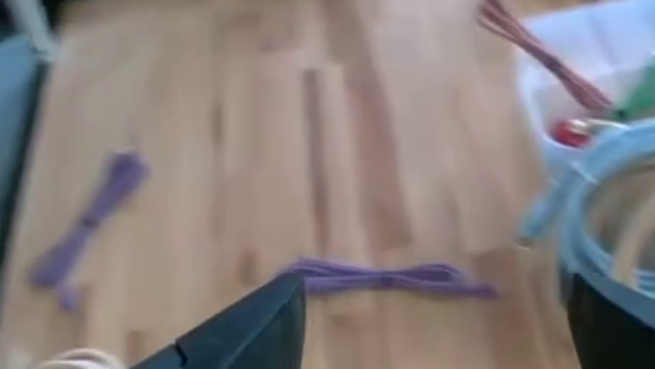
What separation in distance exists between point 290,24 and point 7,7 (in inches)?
16.39

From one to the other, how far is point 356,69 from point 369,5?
96 mm

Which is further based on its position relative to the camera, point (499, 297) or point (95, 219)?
point (95, 219)

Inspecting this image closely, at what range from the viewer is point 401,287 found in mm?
456

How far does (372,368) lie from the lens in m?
0.431

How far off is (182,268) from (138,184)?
117 millimetres

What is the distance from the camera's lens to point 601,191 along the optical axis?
1.119ft

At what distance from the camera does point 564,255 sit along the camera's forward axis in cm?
35.9

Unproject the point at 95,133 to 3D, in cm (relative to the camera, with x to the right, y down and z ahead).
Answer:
(-25.6, -5.6, 64.2)

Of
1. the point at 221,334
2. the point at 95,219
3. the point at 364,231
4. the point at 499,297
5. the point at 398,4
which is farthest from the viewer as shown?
the point at 398,4

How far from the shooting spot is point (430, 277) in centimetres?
44.8

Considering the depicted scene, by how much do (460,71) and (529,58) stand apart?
7.1 cm

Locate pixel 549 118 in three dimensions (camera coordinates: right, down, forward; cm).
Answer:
(20.9, -6.2, 49.3)

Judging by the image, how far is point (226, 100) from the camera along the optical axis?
618 mm

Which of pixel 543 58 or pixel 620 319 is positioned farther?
pixel 543 58

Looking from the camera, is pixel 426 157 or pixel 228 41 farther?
pixel 228 41

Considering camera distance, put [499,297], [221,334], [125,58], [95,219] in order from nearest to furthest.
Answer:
1. [221,334]
2. [499,297]
3. [95,219]
4. [125,58]

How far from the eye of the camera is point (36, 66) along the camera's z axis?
2.396 feet

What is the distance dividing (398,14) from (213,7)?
23.8 centimetres

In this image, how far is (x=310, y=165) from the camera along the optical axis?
1.789 ft

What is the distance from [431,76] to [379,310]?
0.252 meters

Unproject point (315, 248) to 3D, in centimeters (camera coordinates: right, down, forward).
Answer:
(-0.9, 5.8, 49.7)

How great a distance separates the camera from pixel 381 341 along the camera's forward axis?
17.27 inches
